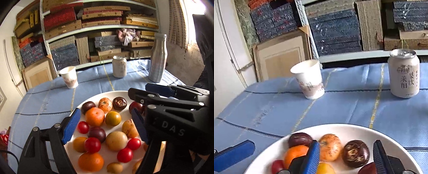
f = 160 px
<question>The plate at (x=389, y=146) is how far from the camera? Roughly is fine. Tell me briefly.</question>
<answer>18 cm.</answer>
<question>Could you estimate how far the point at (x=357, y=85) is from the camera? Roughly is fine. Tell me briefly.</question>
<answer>Estimated at 39 cm.</answer>
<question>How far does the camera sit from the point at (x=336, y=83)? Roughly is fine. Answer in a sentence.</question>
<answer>I'd say 43 cm.</answer>
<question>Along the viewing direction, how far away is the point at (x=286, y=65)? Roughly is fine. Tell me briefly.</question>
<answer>Close to 133 cm.</answer>
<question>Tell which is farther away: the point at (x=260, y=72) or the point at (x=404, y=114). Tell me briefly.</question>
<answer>Looks like the point at (x=260, y=72).</answer>
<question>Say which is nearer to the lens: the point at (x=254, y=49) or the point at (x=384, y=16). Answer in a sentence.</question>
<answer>The point at (x=384, y=16) is nearer.</answer>
